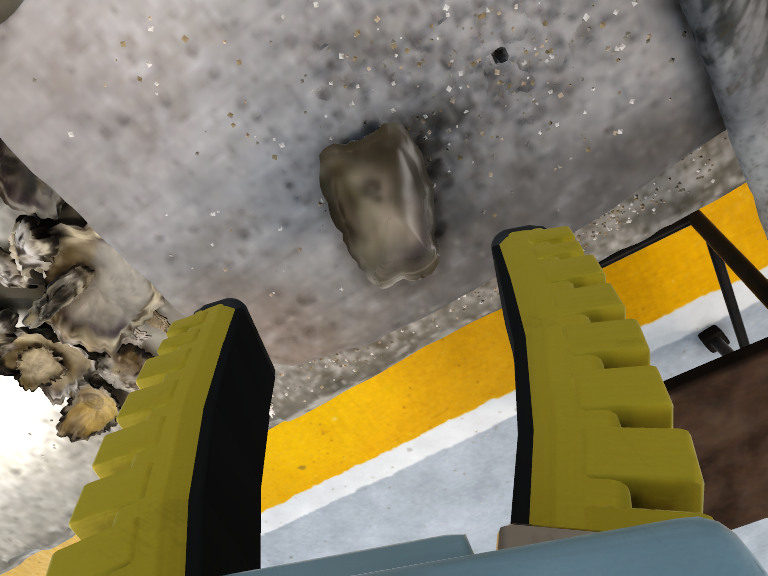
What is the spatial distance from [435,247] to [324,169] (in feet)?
0.18

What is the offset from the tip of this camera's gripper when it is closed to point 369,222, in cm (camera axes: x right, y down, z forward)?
(-0.4, -3.6, 7.4)

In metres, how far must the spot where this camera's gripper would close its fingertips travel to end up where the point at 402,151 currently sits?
0.09

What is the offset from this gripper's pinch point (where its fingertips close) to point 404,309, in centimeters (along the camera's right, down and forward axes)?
(1.2, 0.2, 10.0)

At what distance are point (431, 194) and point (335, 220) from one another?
0.04 meters

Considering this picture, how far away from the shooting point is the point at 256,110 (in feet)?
0.65

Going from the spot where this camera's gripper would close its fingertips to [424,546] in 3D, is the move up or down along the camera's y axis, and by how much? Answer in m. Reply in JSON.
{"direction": "down", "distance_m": 0.020}

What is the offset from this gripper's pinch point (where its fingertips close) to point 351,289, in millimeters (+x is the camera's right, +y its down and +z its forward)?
(-13, -7, 94)

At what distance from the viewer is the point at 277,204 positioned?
0.21m

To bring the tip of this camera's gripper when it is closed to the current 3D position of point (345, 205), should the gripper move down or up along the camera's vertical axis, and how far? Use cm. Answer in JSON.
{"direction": "up", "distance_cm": 4.2}

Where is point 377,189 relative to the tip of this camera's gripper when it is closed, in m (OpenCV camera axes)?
(-0.001, -0.048, 0.068)

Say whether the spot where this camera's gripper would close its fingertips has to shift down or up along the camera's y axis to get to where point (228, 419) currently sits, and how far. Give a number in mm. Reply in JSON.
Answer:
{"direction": "down", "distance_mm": 19}

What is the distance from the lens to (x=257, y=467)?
11.5 cm

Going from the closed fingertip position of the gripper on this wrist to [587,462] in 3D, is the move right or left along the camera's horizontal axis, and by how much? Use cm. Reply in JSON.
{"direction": "right", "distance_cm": 2.8}

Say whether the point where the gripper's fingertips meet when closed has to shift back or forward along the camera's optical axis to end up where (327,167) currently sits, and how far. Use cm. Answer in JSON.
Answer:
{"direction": "forward", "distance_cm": 6.0}

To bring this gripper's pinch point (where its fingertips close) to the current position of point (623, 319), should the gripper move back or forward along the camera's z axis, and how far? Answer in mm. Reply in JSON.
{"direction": "back", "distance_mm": 53}

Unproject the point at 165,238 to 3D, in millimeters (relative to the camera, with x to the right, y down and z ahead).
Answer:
(-95, -21, 221)

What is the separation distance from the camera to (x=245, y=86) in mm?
192

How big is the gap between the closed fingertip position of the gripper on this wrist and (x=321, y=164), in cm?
8.5

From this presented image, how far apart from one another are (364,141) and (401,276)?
0.06 m
